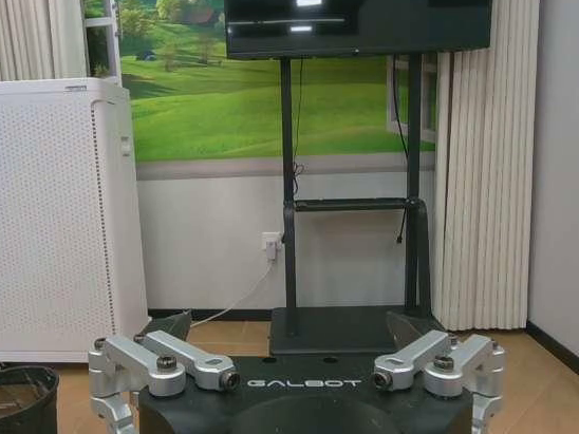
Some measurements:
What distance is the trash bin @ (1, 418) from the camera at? 0.85m.
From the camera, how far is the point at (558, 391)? 1.39m.
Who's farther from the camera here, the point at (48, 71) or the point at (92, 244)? The point at (48, 71).
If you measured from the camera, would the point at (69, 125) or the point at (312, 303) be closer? The point at (69, 125).
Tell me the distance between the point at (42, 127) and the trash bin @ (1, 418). 0.92m.
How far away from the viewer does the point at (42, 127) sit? 1.35m.
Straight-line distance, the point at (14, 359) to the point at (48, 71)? 1.16m.
